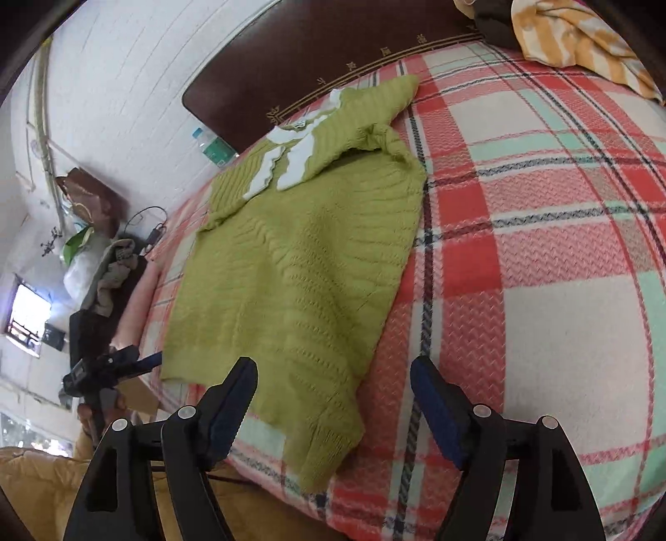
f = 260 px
Straight-line distance, the bottle at (212, 148) to the collar at (291, 153)?
1. 59.0 centimeters
2. 42.0 centimeters
2
Tell me how far into the scene the spot at pixel (523, 189) sits, measured from the camera.
1. 12.0 centimeters
2. 1.9 centimeters
3. 3.5 centimeters
4. 6.5 centimeters
1
I'd like the distance from the camera to the collar at (291, 153).
1. 31.4 centimeters
2. 173.5 centimeters
3. 55.6 centimeters
4. 98.2 centimeters
1
quick q: the bottle at (212, 148) farther from cam than the spot at pixel (369, 136)?
1. No
2. Yes
2
Please give distance of the spot at pixel (334, 390) from the spot at pixel (520, 244).
1. 6.0 centimeters
2. 25.9 centimeters
3. 53.5 centimeters
4. 12.5 centimeters
4
How far back from the spot at pixel (334, 390) is the spot at pixel (353, 185) along the optical axis?
1. 38.4 centimeters
2. 9.2 centimeters
3. 18.8 centimeters
2
The spot at pixel (167, 230) is how far from the camera?
1. 78.6 centimeters
2. 171.7 centimeters
1
